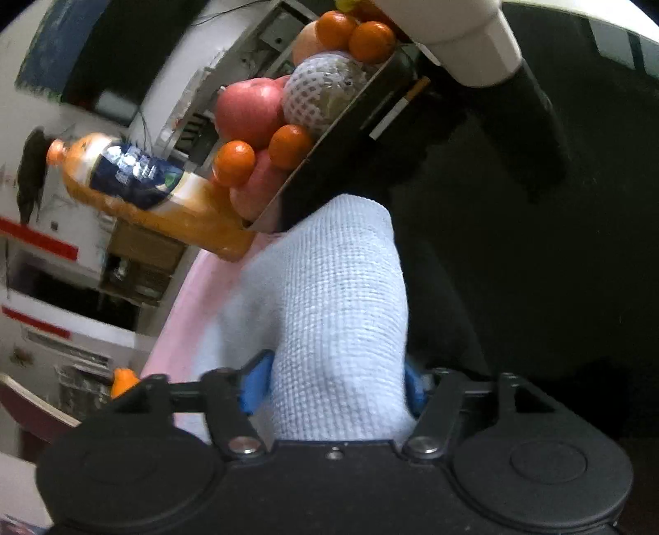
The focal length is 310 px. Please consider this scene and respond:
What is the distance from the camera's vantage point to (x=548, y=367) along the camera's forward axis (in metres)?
0.109

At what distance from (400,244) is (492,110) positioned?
0.118 m

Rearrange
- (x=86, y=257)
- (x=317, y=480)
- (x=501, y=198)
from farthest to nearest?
(x=86, y=257) > (x=501, y=198) > (x=317, y=480)

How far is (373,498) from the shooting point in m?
0.042

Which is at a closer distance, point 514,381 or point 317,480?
point 317,480

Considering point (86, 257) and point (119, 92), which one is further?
point (86, 257)

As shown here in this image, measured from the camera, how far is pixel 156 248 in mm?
2095

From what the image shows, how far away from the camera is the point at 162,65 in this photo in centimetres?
141.8

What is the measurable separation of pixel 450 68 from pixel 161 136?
7.469ft

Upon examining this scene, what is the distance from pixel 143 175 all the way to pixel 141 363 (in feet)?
10.506

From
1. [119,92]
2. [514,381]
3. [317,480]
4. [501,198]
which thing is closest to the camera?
[317,480]

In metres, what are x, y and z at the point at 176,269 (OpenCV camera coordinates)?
(-1.304, -0.116, 2.283)

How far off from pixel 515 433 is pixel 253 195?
269mm

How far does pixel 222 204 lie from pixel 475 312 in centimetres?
29.4

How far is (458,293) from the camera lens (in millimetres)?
155

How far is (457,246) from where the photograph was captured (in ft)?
0.535

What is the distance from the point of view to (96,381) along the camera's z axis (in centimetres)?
317.6

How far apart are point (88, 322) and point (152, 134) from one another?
99.76 inches

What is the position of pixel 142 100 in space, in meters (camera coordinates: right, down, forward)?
(-1.342, -1.278, 1.537)

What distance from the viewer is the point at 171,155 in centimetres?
188.1

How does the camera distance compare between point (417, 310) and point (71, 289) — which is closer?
point (417, 310)

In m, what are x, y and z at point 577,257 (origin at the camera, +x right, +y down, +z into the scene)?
(0.114, -0.012, 0.111)

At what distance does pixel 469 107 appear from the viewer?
181mm
